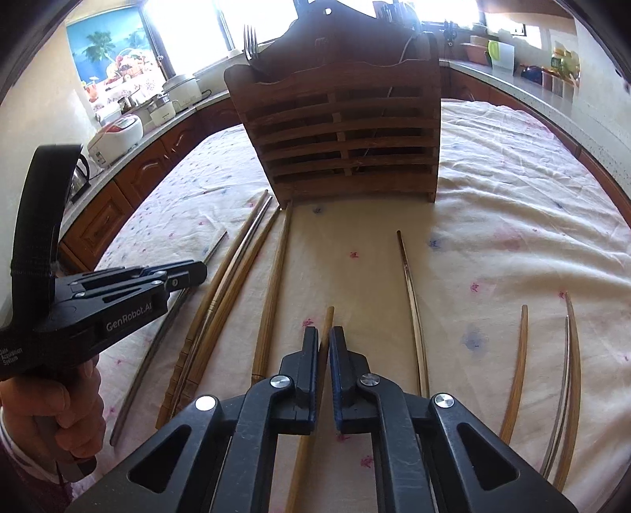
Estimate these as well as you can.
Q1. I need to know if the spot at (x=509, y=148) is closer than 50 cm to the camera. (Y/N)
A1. Y

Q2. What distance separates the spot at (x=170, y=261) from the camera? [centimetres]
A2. Somewhere near 21.2 cm.

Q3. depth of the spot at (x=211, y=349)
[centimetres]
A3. It's 14.1 cm away.

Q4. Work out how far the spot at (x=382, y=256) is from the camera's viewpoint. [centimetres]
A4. Maybe 15.8 cm.

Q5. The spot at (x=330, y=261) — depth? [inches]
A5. That's 6.5 in.

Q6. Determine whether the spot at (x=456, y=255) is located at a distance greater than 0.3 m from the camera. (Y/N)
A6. N

